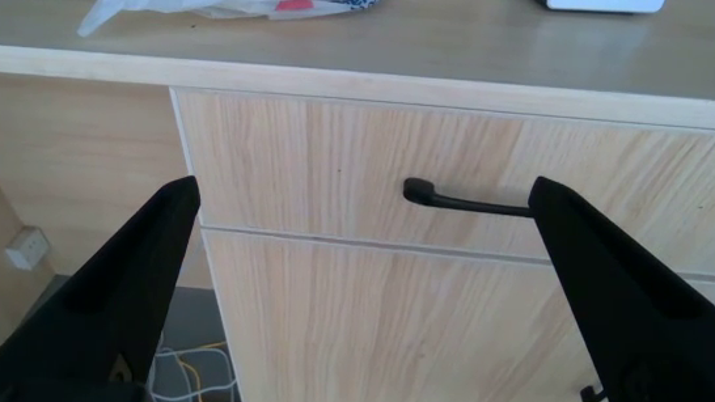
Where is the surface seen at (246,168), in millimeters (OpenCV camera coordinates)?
(-81, -24, 318)

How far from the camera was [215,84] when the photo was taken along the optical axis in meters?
0.270

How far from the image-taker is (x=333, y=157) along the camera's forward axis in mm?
308

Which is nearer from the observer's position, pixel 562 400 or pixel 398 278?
pixel 398 278

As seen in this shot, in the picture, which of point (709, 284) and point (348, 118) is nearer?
point (348, 118)

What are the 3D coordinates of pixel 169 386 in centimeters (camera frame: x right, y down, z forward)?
(-45.9, 45.5, 103.7)

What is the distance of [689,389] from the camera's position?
73 millimetres

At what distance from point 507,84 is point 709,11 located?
27.2cm

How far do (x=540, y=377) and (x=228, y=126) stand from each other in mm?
429

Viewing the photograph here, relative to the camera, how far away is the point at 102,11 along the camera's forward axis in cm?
25.7

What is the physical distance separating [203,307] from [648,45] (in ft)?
3.739

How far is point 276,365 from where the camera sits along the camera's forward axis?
517mm

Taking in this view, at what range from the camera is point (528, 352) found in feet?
1.505

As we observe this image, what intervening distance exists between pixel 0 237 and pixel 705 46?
1348mm

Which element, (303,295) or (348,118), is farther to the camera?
(303,295)

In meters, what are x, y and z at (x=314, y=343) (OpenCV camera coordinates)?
(-0.047, 0.158, 0.477)

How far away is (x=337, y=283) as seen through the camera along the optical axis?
40.3 centimetres

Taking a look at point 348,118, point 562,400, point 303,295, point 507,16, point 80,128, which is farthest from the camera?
point 80,128

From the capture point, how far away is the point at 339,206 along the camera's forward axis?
1.109 ft

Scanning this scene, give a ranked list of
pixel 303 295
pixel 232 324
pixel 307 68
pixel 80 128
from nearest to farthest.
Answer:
pixel 307 68
pixel 303 295
pixel 232 324
pixel 80 128

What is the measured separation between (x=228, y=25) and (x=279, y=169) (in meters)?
0.105

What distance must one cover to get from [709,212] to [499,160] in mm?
160

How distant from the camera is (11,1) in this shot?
1.006 feet
